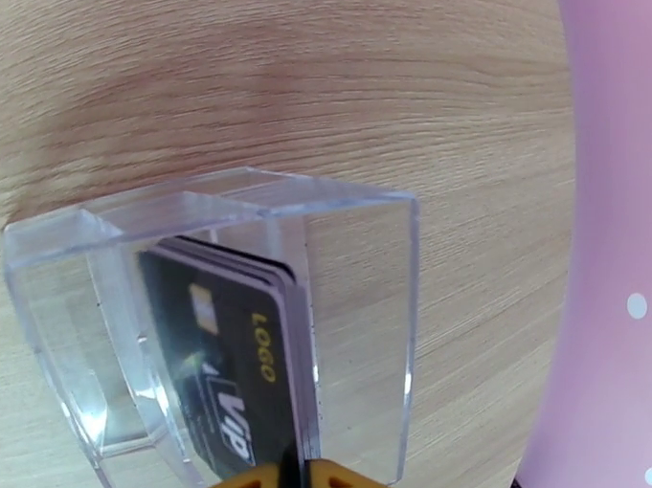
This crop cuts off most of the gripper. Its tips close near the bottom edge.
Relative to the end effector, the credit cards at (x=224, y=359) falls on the left.
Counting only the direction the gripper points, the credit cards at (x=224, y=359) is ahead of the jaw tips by 2 cm.
